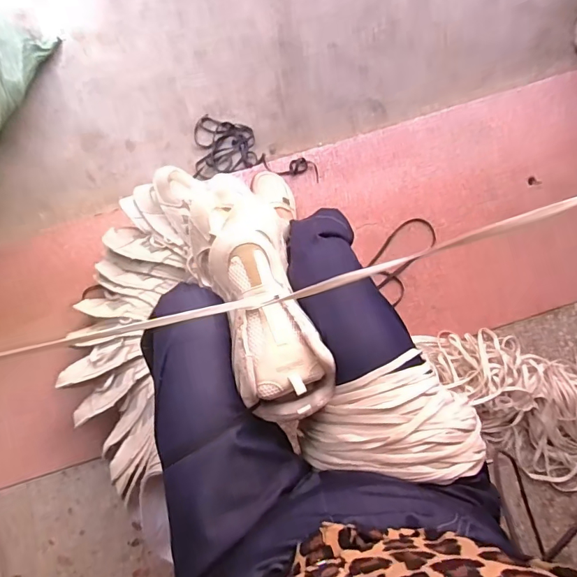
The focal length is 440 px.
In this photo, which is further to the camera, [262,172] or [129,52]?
[129,52]

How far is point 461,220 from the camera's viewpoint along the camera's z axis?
958 mm

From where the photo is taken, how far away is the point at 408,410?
1.490 feet

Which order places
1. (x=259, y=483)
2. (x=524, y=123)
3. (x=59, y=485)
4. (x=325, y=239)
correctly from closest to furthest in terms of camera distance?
(x=259, y=483), (x=325, y=239), (x=59, y=485), (x=524, y=123)

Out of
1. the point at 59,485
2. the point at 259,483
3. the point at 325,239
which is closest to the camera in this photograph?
the point at 259,483

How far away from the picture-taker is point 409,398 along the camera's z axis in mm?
456

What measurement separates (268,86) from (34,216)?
23.60 inches

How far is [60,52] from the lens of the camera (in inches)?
40.80

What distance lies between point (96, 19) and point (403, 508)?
1222 mm

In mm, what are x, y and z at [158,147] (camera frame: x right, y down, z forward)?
(-295, -320, 990)

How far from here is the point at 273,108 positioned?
1005 mm

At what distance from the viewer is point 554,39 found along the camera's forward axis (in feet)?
3.58

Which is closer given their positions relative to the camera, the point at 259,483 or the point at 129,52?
the point at 259,483

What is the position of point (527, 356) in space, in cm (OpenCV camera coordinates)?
(50.1, 14.3, 91.7)

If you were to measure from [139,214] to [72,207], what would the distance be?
0.830 ft

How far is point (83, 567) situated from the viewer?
0.86 meters

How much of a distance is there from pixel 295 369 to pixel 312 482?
13.2cm

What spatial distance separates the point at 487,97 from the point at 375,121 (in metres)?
0.26

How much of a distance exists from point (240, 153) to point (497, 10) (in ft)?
2.42

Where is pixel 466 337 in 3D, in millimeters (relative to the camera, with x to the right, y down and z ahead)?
(371, 101, 909)

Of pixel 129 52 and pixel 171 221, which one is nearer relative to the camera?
pixel 171 221

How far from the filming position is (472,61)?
1.04 meters

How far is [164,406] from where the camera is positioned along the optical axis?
47.1 centimetres
